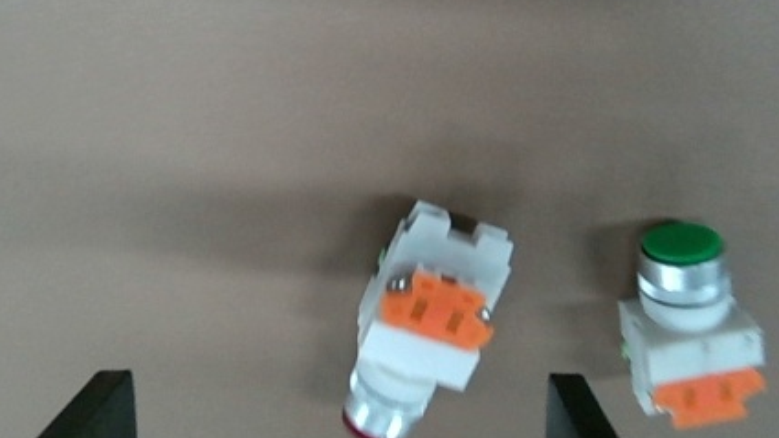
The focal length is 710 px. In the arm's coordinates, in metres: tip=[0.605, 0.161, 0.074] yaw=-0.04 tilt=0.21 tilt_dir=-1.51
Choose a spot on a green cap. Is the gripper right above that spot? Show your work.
Green cap: pixel (669, 242)
Spot straight below the gripper: (349, 255)
Gap right in the image ≈ 0.106 m
Gap up in the image ≈ 0.008 m
Image right, in the arm's axes = (cos(yaw), sin(yaw)) = (cos(-0.04), sin(-0.04)) = (0.999, -0.040)
Image up, in the arm's axes = (-sin(yaw), cos(yaw)) = (0.040, 0.999)
Move = gap right × image right + gap up × image up = 0.106 × (0.999, -0.040) + 0.008 × (0.040, 0.999) = (0.106, 0.004) m
Goal = tip + move = (0.605, 0.161) + (0.106, 0.004) = (0.711, 0.165) m
Length of the move = √(0.106² + 0.004²) = 0.106 m
Lined up (within 0.02 m)? 0.106 ≥ 0.02, so no
